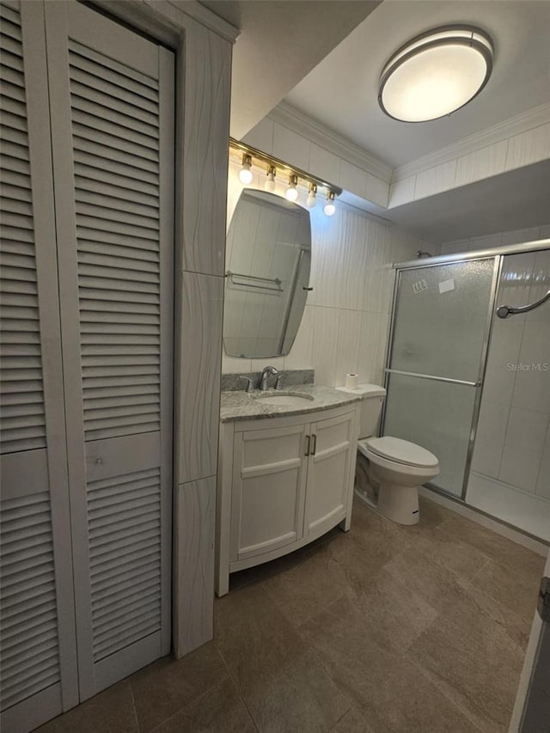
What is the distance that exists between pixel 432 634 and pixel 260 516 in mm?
845

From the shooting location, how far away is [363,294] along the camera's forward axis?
2314 millimetres

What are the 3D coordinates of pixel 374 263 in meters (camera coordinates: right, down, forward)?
(0.80, -0.83, 2.33)

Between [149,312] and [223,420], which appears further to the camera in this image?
[223,420]

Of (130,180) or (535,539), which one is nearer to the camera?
(130,180)

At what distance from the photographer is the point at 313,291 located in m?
1.99

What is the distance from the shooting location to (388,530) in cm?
183

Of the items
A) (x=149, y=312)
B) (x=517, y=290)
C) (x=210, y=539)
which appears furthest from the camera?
(x=517, y=290)

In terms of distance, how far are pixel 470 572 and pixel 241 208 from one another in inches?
91.2

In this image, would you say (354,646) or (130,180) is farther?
(354,646)

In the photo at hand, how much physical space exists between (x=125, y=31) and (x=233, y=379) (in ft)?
4.39

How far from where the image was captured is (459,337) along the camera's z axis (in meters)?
2.23

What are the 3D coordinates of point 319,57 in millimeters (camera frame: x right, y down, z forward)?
(138, -968, 908)

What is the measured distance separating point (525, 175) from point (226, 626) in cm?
261

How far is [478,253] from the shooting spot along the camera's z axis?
6.59 feet

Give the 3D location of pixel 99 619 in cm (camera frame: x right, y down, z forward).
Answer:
(-55, 80, 91)

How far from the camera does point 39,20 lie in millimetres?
647

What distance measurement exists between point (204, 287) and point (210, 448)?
1.76 feet

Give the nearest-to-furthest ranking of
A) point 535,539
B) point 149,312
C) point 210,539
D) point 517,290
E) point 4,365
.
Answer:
1. point 4,365
2. point 149,312
3. point 210,539
4. point 535,539
5. point 517,290

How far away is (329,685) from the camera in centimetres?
101

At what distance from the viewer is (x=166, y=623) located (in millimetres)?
1050

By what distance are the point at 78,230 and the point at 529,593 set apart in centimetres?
238

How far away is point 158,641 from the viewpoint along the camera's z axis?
104cm
